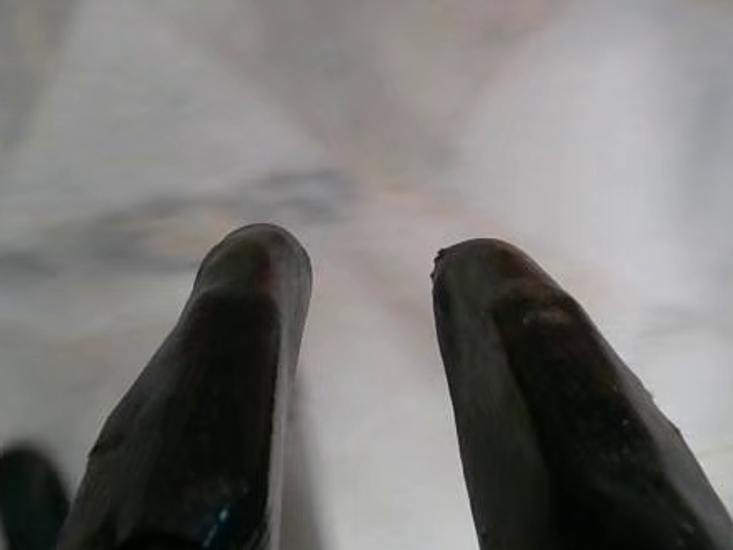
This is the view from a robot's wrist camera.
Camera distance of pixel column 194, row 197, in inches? Close to 24.9 inches.
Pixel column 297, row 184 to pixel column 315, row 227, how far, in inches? I get 1.8 inches.
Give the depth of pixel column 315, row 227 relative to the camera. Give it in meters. I'd estimate 0.643 meters.
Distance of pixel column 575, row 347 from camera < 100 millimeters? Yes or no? Yes
